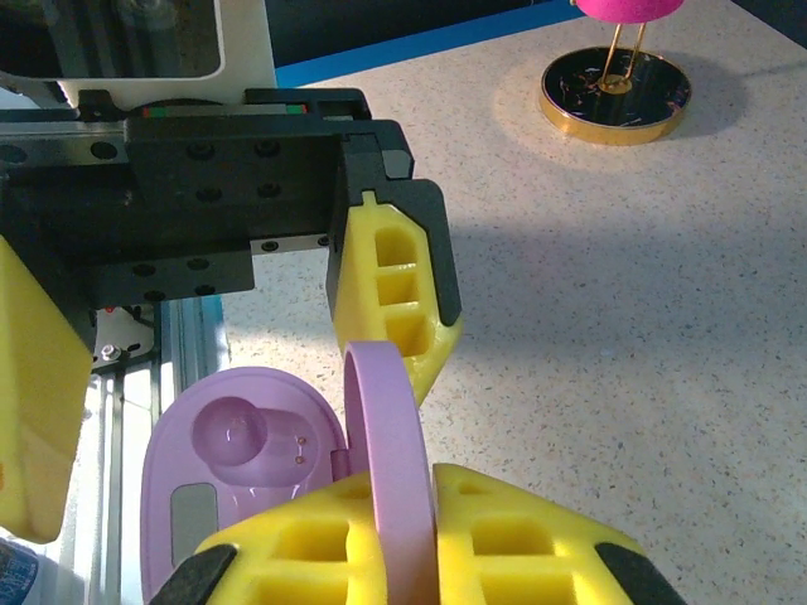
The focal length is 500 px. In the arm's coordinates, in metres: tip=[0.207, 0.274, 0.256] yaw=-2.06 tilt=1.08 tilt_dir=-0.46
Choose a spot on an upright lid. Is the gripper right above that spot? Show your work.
Upright lid: at (385, 430)
Where the gripper would land: (412, 490)
Error right in the image ~ -0.003 m
Error up in the image ~ 0.002 m
Image right, in the arm's axes = (cos(yaw), sin(yaw)) = (cos(-2.06), sin(-2.06)) = (-0.470, -0.883)
Image up, in the arm's axes = (-sin(yaw), cos(yaw)) = (0.883, -0.470)
Move = error right * image right + error up * image up = -0.003 * (-0.470, -0.883) + 0.002 * (0.883, -0.470) = (0.003, 0.002) m
New position = tip + move = (0.207, 0.274) + (0.003, 0.002) = (0.210, 0.276) m
Distance to move = sqrt(0.003**2 + 0.002**2) = 0.004 m
Lined up (within 0.02 m)? 0.004 < 0.02, so yes
